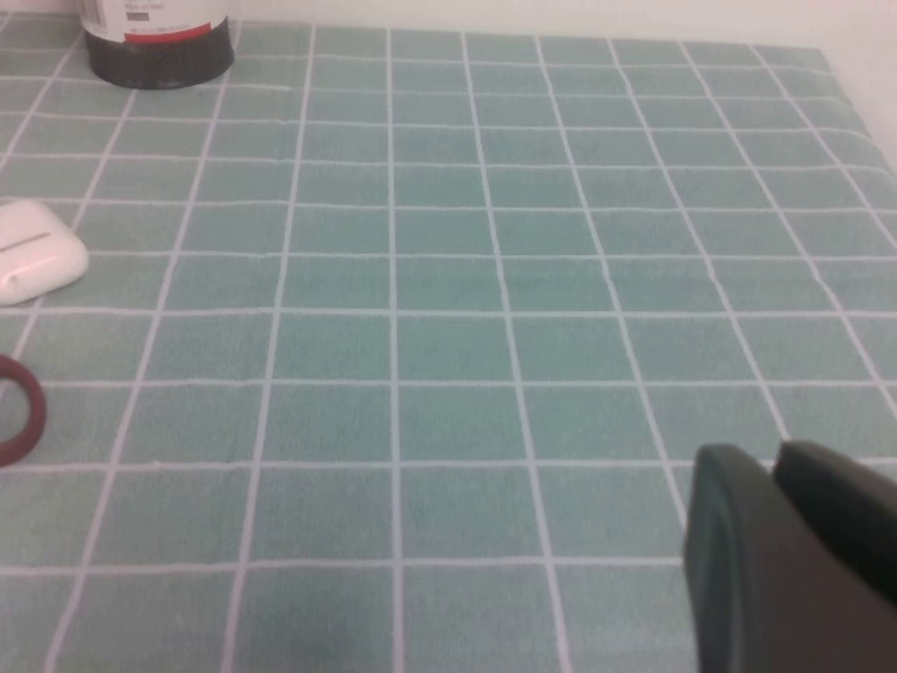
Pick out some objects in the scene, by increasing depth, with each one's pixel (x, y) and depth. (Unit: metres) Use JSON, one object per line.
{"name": "white plastic object", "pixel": [39, 254], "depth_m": 0.333}
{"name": "dark bottle", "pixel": [157, 44], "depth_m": 0.452}

